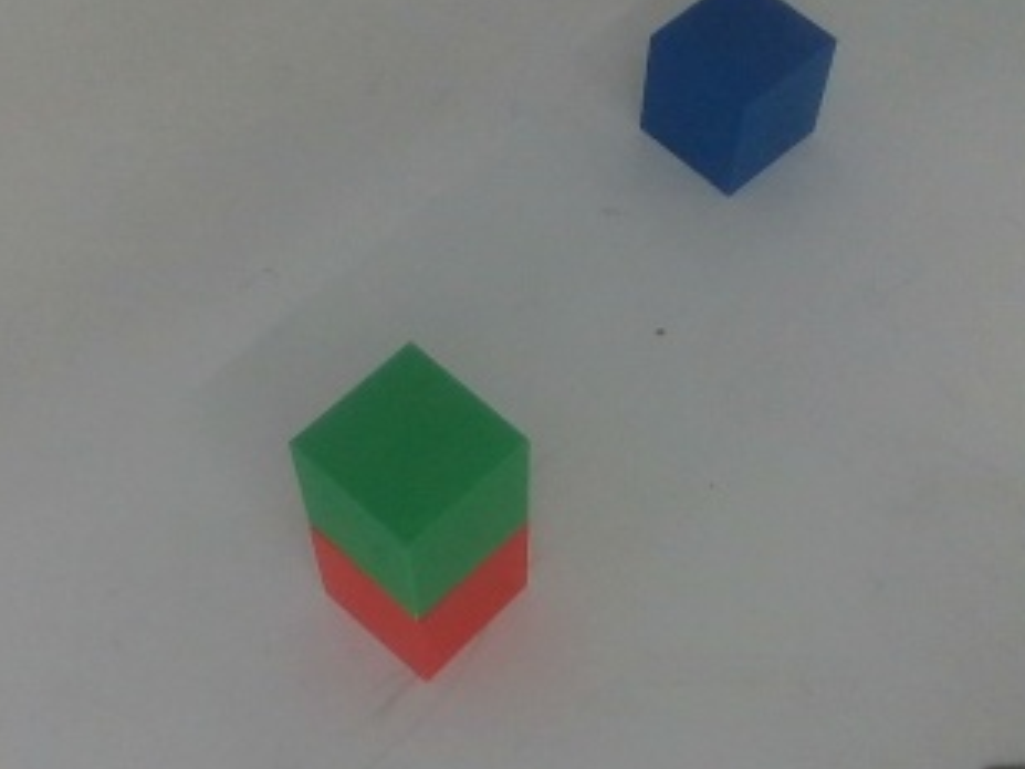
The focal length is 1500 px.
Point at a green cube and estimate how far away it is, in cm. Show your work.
Pixel: (409, 455)
Endpoints: (339, 401), (489, 551)
Apparent size = √((489 − 339)² + (551 − 401)²) = 212 px
Actual size ≈ 6.5 cm
Distance = focal length × actual size ÷ apparent size = 1500 × 6.5 ÷ 212 = 46.0 cm
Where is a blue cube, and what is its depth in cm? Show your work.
Pixel: (741, 58)
Endpoints: (678, 152), (790, 9)
Apparent size = √((790 − 678)² + (152 − 9)²) = 182 px
Actual size ≈ 6.9 cm
Distance = focal length × actual size ÷ apparent size = 1500 × 6.9 ÷ 182 = 56.9 cm
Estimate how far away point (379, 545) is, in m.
0.435
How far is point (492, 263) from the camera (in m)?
0.614
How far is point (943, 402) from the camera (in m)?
0.556
